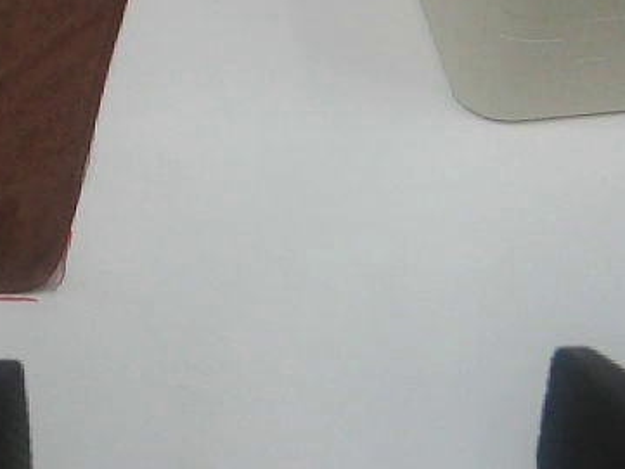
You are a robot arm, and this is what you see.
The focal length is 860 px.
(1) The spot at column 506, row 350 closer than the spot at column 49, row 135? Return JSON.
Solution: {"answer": true}
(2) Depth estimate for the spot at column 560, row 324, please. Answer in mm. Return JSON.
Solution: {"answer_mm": 372}
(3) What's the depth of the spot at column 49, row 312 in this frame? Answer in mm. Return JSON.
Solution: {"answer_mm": 373}
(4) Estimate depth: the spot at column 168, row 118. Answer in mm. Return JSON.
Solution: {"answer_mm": 440}
